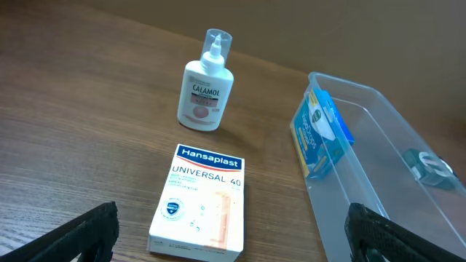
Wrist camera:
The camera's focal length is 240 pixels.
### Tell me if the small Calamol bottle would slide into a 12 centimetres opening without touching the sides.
Yes.

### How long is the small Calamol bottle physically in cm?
13.7 centimetres, roughly.

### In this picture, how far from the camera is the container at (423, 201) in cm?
Roughly 28.8 centimetres.

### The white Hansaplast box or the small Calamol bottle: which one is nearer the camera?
It's the white Hansaplast box.

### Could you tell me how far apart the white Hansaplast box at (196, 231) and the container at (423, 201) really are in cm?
About 27.9 centimetres apart.

